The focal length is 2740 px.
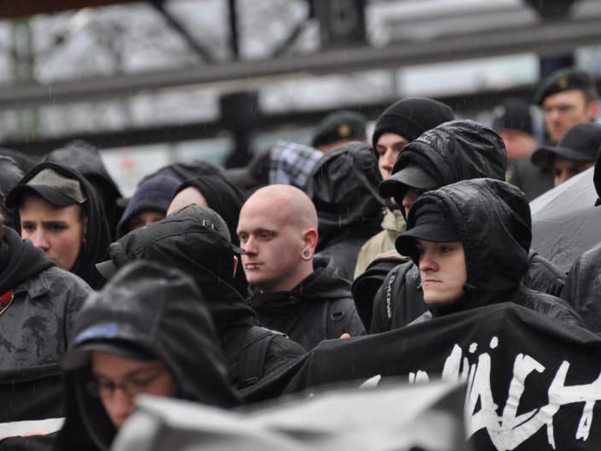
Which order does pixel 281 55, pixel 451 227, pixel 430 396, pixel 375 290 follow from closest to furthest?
pixel 430 396 < pixel 451 227 < pixel 375 290 < pixel 281 55

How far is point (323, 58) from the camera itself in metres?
21.8

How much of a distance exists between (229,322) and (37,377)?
745 millimetres

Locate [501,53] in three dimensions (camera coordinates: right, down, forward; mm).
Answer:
(1582, -1352, 21633)

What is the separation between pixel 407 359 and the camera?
30.8 ft

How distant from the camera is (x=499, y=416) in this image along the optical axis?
9035mm

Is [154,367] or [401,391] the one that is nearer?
[401,391]

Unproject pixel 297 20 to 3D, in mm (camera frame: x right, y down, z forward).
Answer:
(-25, -1692, 22688)

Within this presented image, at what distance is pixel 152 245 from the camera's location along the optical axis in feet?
33.8

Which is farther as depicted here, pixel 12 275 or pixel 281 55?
pixel 281 55

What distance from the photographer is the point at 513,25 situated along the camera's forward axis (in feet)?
72.0

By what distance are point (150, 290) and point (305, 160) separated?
9.75 m

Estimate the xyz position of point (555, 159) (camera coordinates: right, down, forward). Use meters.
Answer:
(1.41, -0.37, 15.21)

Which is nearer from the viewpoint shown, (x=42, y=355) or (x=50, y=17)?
(x=42, y=355)

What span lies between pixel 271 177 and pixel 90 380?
9240 millimetres

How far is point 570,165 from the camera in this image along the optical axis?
49.1ft

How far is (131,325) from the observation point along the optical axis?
20.2ft

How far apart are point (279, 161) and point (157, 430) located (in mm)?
11283

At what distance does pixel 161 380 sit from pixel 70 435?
574 mm

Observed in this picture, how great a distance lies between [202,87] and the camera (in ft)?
74.5

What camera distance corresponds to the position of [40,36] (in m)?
23.5

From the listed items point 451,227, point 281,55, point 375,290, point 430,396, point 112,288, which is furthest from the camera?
point 281,55

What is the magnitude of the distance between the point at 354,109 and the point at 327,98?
314 mm
